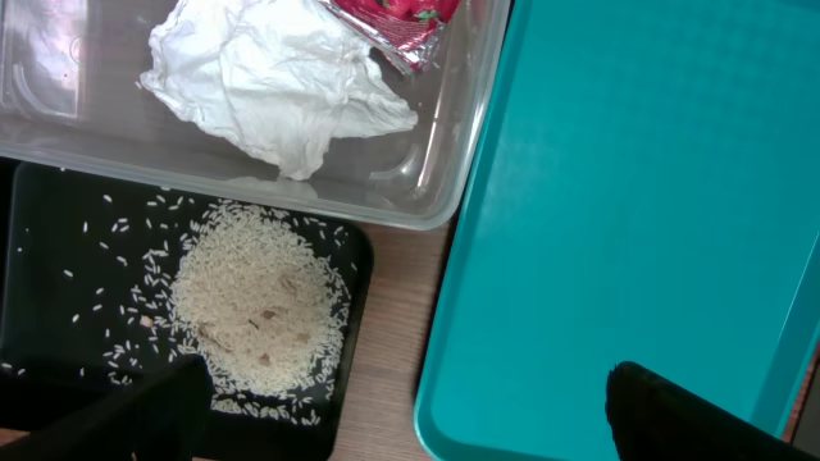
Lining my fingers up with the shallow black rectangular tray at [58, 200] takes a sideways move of 0.251 m to the left.
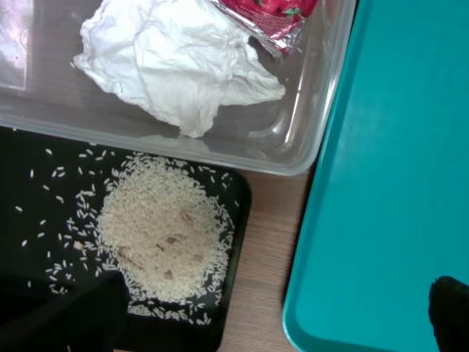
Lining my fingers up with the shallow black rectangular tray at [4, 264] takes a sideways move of 0.272 m to the left.
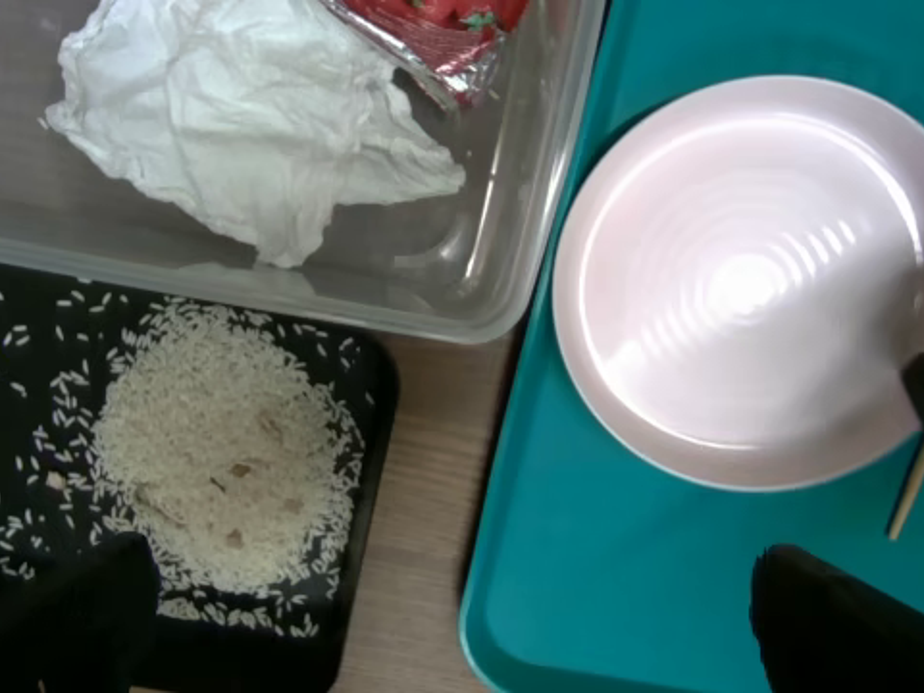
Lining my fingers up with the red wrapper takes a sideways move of 0.007 m to the left.
